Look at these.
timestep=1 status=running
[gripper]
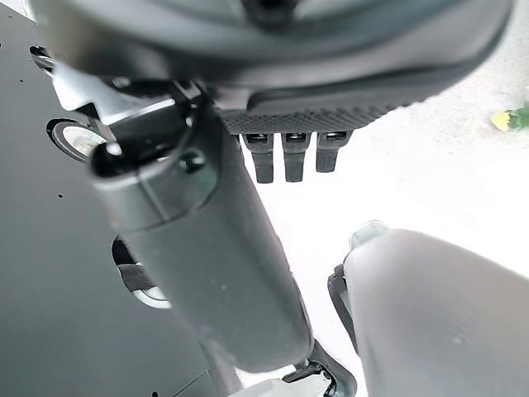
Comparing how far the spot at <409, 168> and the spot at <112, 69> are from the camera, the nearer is the spot at <112, 69>.
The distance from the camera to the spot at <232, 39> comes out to 4 cm.
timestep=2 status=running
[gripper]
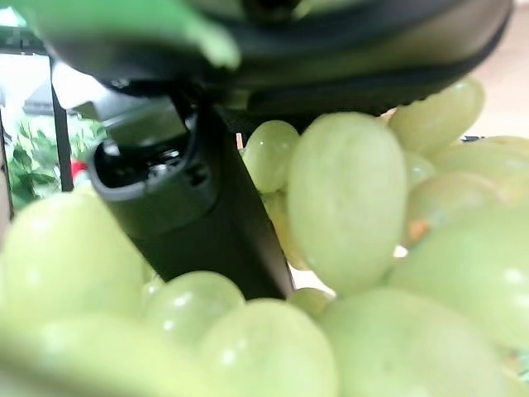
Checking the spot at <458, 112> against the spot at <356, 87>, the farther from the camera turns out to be the spot at <458, 112>.
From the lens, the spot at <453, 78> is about 5 cm away.
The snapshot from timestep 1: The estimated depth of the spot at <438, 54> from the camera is 5 cm.
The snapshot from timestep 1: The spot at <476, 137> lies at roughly 44 cm from the camera.
